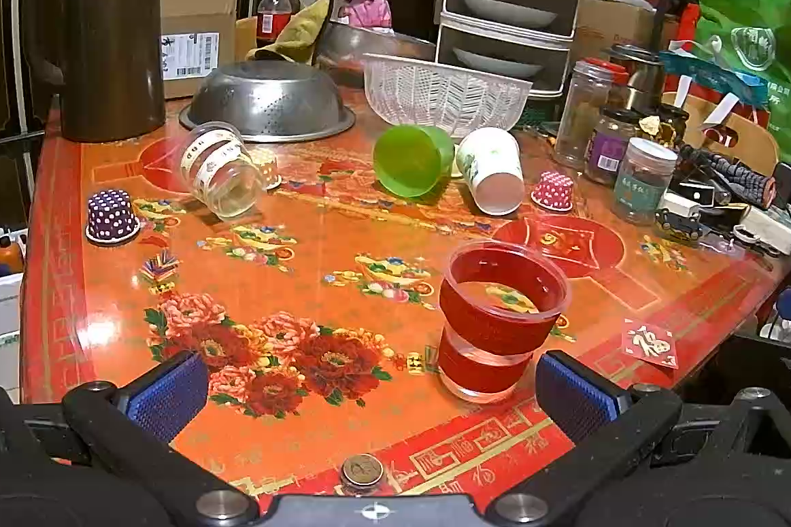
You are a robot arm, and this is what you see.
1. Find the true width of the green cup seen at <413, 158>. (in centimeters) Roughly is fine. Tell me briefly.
The green cup seen at <413, 158>: about 8 cm.
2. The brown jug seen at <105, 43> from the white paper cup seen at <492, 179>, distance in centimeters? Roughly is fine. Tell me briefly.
Just about 49 cm.
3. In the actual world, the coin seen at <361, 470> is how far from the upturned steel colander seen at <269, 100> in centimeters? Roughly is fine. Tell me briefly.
That's roughly 50 cm.
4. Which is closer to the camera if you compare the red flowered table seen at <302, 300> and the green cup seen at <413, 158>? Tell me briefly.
the red flowered table
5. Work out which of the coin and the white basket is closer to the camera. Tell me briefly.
That's the coin.
